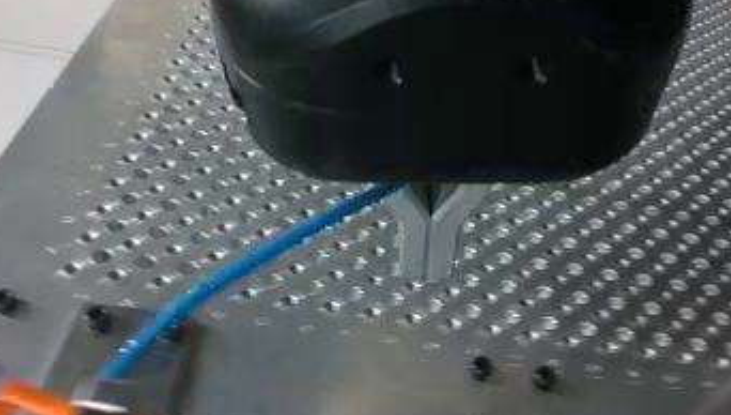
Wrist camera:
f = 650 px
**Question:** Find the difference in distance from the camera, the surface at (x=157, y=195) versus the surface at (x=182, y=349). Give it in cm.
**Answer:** 6.4 centimeters

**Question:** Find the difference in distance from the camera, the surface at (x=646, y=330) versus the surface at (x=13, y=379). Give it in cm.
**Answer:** 7.2 centimeters

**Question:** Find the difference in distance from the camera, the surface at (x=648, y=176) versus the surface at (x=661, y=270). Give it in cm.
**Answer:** 6.0 centimeters

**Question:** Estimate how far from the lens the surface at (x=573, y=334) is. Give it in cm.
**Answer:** 32.5 centimeters

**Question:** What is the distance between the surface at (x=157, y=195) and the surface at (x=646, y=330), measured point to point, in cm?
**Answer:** 26.6 centimeters

